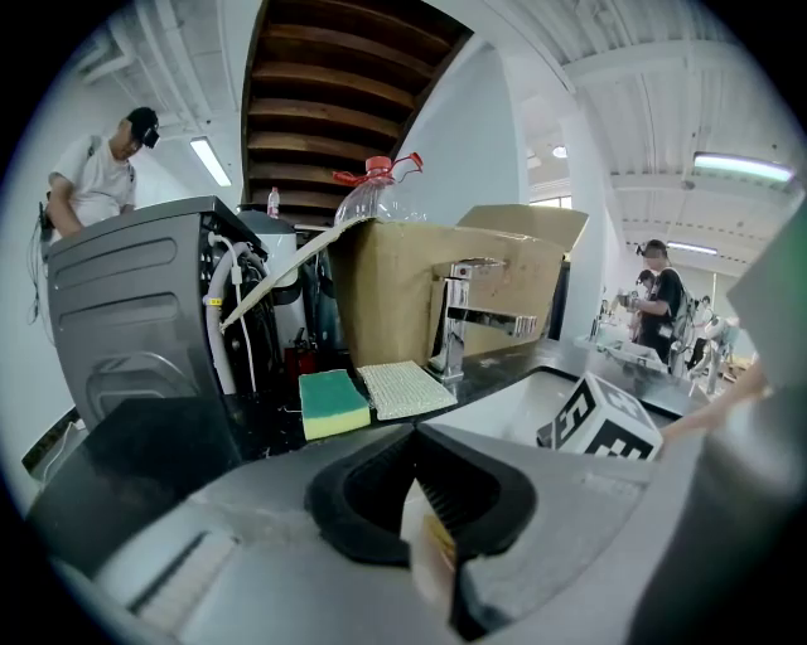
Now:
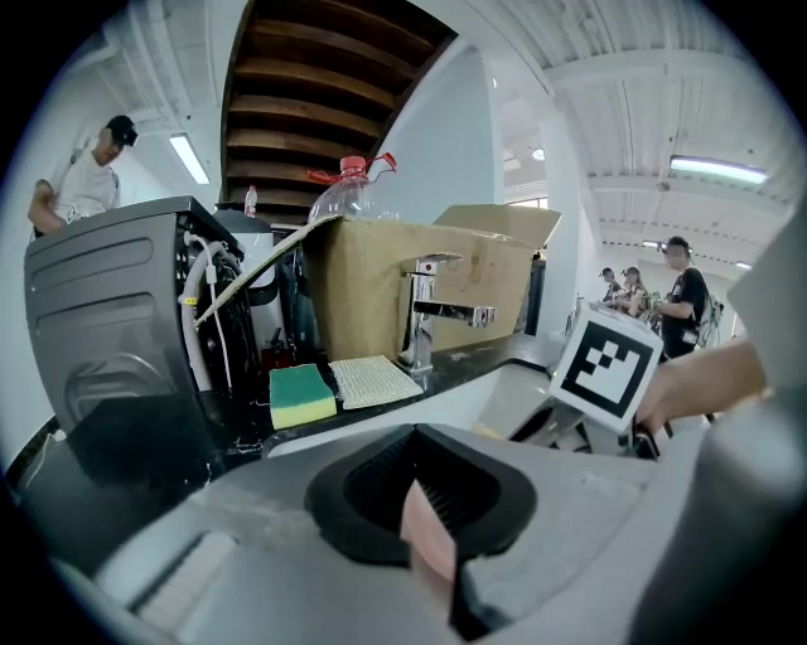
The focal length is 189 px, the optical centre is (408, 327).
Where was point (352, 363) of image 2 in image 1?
[382, 369]
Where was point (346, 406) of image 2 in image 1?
[380, 416]
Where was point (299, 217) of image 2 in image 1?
[321, 218]
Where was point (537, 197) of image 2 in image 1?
[559, 195]
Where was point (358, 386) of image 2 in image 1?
[391, 394]
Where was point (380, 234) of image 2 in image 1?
[413, 237]
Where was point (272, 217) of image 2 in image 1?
[295, 218]
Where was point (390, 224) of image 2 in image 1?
[423, 227]
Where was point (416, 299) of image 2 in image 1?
[450, 304]
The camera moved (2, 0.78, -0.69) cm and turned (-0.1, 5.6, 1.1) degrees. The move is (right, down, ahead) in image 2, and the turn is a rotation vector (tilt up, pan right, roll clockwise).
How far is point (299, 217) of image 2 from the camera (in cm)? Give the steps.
Same point in image 1: (321, 218)
Lens distortion: too large to triangulate
Depth ≈ 166.3 cm
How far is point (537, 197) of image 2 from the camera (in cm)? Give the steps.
Same point in image 1: (559, 195)
Lens distortion: too large to triangulate
Depth ≈ 301.6 cm
